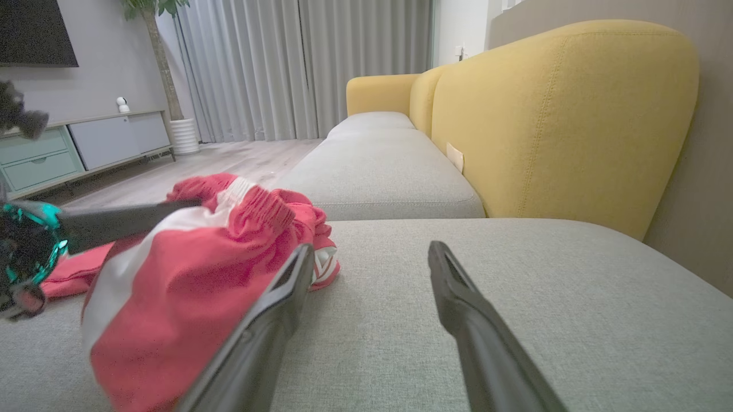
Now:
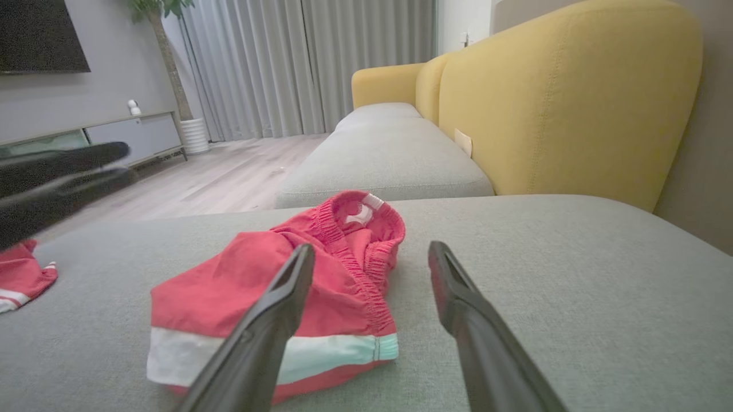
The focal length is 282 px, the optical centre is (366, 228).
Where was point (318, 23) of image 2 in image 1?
[315, 29]
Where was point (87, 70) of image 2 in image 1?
[75, 65]
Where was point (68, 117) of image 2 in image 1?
[53, 112]
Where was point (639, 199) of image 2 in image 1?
[631, 225]
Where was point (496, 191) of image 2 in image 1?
[486, 210]
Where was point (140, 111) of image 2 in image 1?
[128, 109]
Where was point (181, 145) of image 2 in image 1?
[169, 145]
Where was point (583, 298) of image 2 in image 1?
[577, 348]
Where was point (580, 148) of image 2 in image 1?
[573, 171]
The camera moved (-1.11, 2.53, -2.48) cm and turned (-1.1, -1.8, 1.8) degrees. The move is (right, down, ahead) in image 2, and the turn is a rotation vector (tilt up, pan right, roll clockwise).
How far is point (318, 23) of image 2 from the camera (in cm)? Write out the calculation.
In image 1: (315, 29)
Lens distortion: small
With the camera's turn undone = (315, 29) rotated by (1.1, 1.8, -1.8) degrees = (317, 24)
Disparity in x = 317 − 318 = -1 px, too small to triangulate
Estimated depth ≈ 325.4 cm
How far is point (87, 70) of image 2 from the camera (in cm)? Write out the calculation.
In image 1: (75, 65)
Lens distortion: too large to triangulate
Estimated depth ≈ 214.2 cm
